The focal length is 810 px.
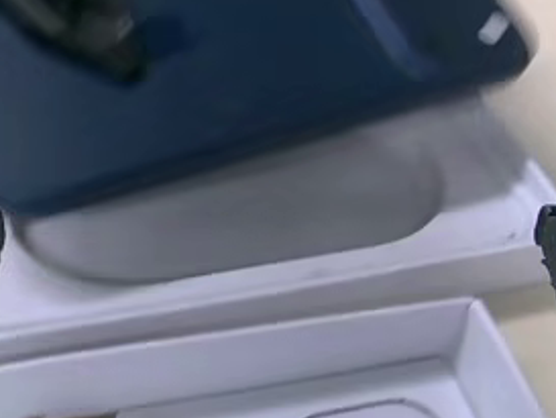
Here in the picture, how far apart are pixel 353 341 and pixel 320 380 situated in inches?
0.52

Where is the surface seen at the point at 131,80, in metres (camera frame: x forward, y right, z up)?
(0.212, -0.039, 0.035)

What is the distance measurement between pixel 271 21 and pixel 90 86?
58 mm

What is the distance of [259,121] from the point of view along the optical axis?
21.7cm

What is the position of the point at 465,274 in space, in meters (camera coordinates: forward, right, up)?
(0.241, 0.054, -0.019)

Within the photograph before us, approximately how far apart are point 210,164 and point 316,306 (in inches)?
2.04

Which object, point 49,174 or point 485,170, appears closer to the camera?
point 49,174

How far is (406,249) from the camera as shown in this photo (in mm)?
242

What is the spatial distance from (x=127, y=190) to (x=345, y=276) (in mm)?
68

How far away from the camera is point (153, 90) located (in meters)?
0.212

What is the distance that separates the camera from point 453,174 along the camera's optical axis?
0.874 feet

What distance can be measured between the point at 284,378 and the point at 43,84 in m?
0.100

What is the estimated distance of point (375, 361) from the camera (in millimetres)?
218

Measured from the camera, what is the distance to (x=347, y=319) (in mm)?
213

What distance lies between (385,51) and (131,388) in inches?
4.72

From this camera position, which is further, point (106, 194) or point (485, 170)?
point (485, 170)

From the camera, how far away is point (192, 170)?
0.212 meters

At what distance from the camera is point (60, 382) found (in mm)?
199

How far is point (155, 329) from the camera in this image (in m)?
0.217

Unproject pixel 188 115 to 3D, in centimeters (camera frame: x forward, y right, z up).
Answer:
(21.2, -2.4, 2.5)
